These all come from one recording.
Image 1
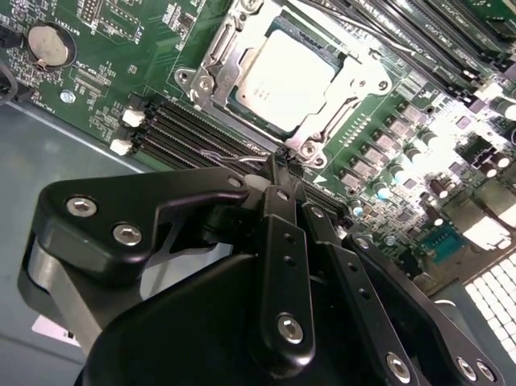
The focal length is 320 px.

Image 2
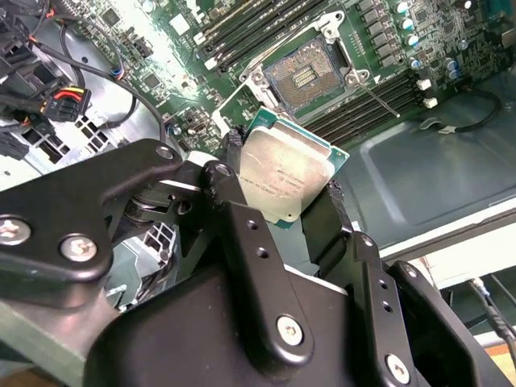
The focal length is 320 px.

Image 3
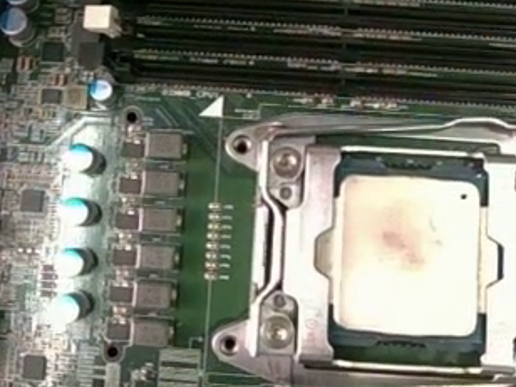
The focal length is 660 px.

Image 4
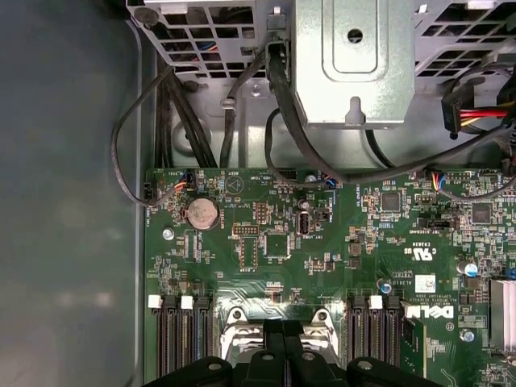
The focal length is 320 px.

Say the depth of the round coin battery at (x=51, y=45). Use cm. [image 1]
It's about 16.3 cm away.
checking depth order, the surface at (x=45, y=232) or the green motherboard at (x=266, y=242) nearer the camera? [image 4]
That would be the surface at (x=45, y=232).
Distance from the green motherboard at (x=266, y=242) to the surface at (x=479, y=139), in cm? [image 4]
Looks like 14.3 cm.
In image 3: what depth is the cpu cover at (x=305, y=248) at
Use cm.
18.2 cm from the camera.
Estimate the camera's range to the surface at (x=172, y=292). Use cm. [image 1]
6.9 cm.
